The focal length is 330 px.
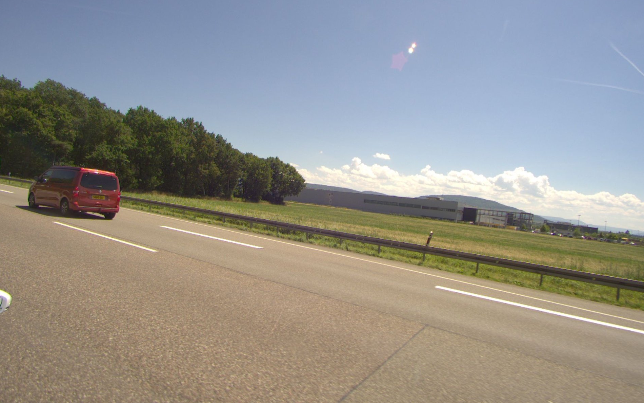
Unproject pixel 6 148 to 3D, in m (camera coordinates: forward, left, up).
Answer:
(64.47, 60.01, 9.60)

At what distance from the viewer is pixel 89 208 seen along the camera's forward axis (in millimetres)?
12760

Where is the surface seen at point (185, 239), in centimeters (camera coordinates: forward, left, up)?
(1153, 471, -125)

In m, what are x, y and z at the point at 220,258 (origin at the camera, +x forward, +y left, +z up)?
(8.60, 2.62, -1.42)

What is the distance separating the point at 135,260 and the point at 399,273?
684 centimetres

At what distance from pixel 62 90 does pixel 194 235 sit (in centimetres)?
8039

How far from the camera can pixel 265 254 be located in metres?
10.3

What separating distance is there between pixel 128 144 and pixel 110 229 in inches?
3102

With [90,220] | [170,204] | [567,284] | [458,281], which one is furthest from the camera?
[170,204]

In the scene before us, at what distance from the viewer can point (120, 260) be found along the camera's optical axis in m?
6.89

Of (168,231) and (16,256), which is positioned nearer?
(16,256)

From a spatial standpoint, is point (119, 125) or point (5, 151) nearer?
point (5, 151)

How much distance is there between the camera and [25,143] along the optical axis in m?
61.8

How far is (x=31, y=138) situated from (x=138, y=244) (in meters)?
71.5

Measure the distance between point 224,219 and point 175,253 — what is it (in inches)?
466

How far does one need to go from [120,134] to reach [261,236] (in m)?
79.7

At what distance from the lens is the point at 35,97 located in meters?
65.6

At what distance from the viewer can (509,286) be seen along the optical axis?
10.2 metres

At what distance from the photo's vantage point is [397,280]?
342 inches

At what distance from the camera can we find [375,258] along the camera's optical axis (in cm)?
1314

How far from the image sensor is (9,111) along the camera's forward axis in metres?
66.4

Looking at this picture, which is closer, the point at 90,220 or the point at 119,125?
the point at 90,220

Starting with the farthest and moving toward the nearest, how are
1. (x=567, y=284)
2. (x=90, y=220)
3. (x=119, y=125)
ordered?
(x=119, y=125)
(x=90, y=220)
(x=567, y=284)
